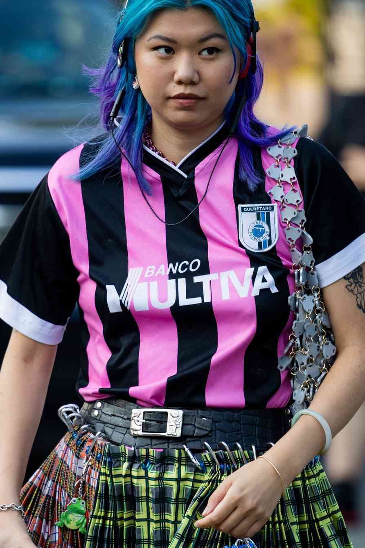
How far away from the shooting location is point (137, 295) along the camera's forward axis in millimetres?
5566

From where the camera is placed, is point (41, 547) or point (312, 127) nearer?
point (41, 547)

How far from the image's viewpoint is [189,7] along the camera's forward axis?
5.44m

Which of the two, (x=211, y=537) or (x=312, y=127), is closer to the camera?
(x=211, y=537)

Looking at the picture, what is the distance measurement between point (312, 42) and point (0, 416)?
3232 cm

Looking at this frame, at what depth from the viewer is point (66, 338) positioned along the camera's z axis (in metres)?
13.9

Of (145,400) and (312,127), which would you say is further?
(312,127)

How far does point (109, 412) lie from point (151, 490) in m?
0.26

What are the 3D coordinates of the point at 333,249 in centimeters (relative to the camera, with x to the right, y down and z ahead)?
(26, -4, 557)

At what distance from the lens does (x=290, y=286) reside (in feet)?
18.3

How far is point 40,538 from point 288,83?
103 feet

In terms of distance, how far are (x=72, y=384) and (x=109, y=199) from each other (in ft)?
28.9

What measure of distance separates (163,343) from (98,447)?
24 cm

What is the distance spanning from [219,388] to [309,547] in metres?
0.33

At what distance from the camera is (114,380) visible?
5708 mm

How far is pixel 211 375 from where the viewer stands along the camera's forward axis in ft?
18.2

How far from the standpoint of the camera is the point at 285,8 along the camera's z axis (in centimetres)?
3569

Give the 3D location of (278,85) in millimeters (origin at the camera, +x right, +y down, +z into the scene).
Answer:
(1088, -2132, 36239)

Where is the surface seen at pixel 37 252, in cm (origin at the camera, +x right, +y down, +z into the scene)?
(-27, -4, 584)

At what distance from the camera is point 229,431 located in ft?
18.2

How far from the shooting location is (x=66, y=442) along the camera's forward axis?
5.89 m
